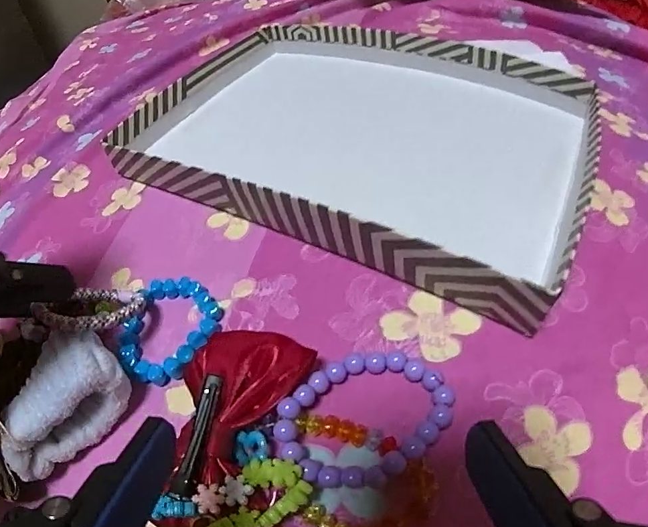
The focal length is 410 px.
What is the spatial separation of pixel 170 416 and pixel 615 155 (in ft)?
1.133

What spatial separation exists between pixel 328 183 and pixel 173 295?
0.382 feet

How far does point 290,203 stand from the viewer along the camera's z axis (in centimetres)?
20.3

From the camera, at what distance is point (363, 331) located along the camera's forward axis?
190 millimetres

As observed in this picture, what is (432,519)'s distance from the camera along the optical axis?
0.132 meters

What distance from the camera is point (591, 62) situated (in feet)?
1.163

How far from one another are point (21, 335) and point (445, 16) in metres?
0.551

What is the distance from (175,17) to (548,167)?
748 mm

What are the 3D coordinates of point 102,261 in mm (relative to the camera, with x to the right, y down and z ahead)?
(-152, -5, 253)

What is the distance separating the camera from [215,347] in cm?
17.0

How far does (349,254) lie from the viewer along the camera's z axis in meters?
0.212

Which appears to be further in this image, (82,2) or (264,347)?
(82,2)

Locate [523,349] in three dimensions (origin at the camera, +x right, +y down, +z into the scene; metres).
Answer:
(0.093, 0.038, 0.171)

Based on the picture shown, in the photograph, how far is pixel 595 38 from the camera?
1.250ft

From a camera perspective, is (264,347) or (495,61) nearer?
(264,347)

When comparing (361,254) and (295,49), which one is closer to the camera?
(361,254)

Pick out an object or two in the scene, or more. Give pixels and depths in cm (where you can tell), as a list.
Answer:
- white fuzzy band (61, 397)
- purple bead bracelet (369, 424)
- red bow clip (235, 390): 16.0 cm
- orange bracelet (376, 524)

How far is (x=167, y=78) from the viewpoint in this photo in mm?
439
